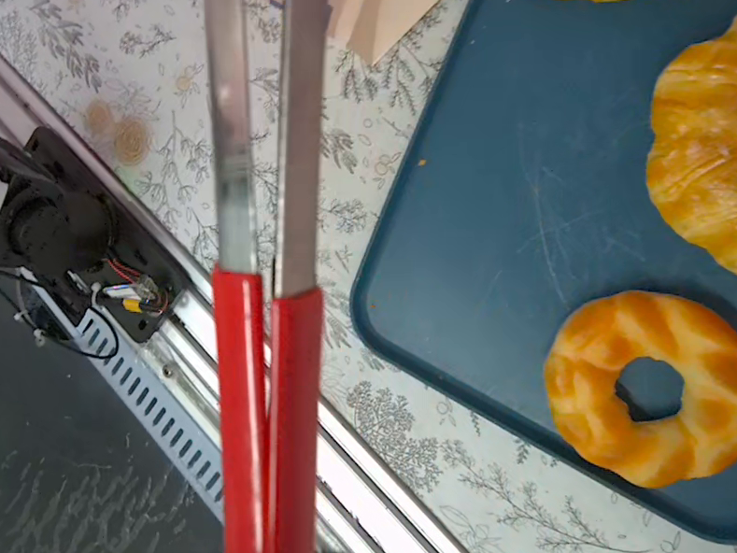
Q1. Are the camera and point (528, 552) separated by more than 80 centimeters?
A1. No.

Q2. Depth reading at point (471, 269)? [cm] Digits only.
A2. 44.7

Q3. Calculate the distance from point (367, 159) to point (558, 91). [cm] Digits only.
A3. 13.0

